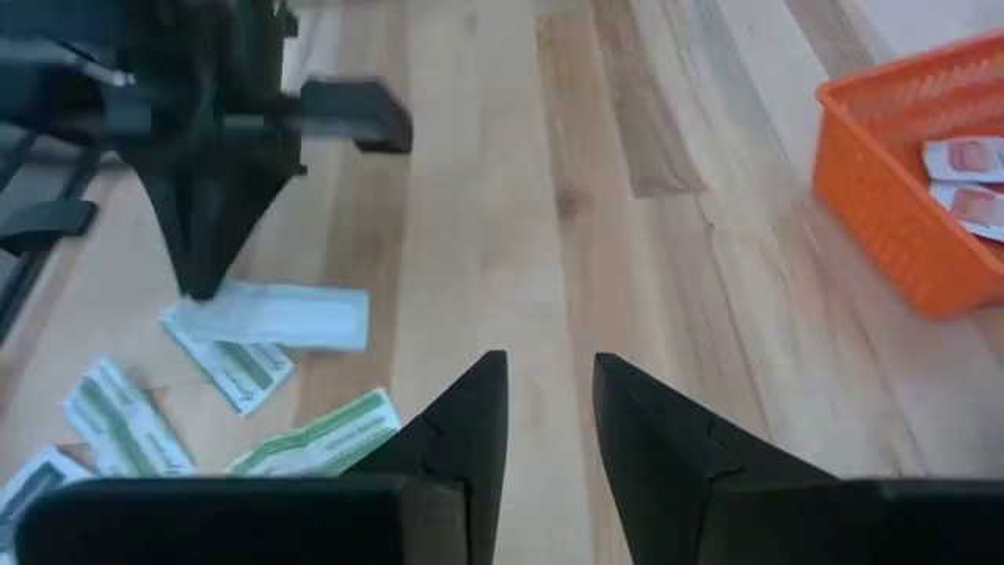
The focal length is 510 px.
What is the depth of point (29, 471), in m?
0.241
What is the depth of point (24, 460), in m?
0.246
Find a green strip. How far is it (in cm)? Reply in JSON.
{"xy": [330, 422], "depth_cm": 23.6}
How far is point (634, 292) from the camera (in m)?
0.252
